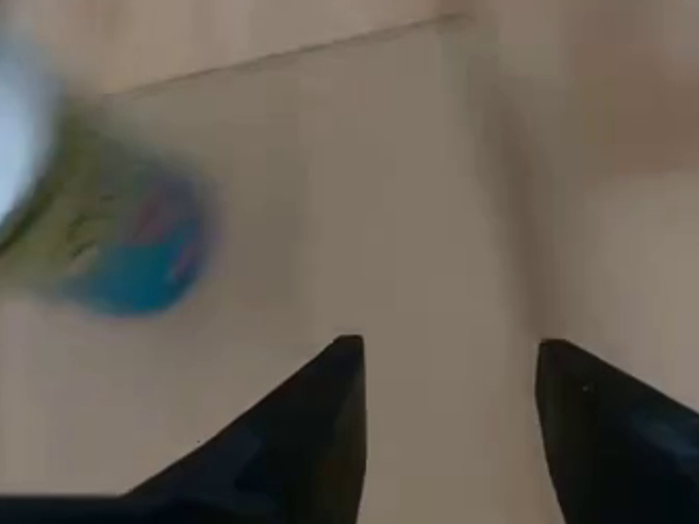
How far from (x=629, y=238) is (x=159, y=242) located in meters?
0.175

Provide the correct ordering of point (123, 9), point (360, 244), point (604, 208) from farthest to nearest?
point (123, 9) > point (604, 208) > point (360, 244)

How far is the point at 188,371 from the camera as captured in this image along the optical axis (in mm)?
246

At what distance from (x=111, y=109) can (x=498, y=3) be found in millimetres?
186

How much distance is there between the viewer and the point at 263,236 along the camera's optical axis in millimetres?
248

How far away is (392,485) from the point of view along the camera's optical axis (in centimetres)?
21.8

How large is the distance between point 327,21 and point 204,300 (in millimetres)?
146

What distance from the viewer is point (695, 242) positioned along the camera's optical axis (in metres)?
0.252

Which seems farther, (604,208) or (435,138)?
(604,208)

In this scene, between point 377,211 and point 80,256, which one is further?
point 377,211

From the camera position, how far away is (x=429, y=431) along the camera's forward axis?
0.218 meters

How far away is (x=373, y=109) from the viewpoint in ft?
0.812

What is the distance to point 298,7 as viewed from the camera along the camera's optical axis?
318 mm

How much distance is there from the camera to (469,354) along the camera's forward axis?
0.220 m

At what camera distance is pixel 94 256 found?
0.196 metres

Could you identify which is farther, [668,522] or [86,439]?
[86,439]

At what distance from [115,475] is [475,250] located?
0.491 feet

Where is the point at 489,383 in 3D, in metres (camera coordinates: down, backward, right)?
(0.040, -0.217, 0.046)

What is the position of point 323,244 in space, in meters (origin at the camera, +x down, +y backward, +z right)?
(-0.006, -0.241, -0.009)

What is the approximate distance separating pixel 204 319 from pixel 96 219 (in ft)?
0.228

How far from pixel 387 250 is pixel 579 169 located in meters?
0.094

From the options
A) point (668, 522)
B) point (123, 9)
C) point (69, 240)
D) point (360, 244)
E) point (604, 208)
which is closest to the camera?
point (668, 522)

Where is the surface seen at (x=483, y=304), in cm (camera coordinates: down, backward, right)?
(1.4, -22.3, 4.5)
